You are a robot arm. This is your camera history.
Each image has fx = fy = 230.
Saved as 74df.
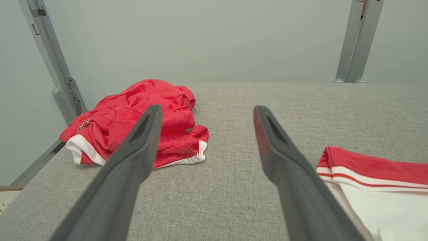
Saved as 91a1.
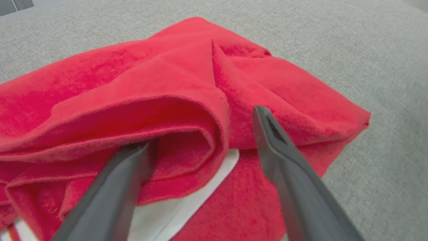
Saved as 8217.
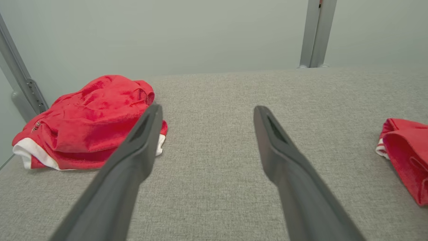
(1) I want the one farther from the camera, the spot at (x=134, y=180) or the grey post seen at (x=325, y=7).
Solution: the grey post seen at (x=325, y=7)
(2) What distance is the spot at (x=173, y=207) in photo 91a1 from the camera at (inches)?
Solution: 4.7 inches
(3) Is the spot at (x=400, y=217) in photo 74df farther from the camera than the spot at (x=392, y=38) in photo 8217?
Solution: no
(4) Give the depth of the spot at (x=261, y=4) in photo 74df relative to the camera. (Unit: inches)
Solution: 24.4 inches
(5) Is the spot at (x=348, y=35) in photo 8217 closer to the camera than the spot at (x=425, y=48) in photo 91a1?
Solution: no
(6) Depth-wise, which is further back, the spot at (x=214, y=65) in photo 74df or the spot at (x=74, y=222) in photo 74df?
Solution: the spot at (x=214, y=65) in photo 74df
